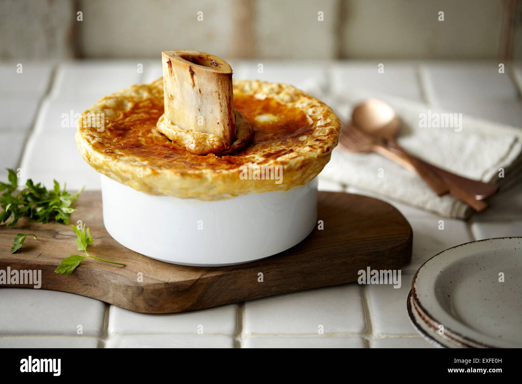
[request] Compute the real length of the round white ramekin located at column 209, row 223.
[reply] roughly 6.3 inches
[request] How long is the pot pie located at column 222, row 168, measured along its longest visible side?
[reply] roughly 8.0 inches
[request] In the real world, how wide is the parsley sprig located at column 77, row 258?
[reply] roughly 1.4 inches
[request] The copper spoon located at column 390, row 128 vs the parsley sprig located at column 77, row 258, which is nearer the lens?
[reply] the parsley sprig
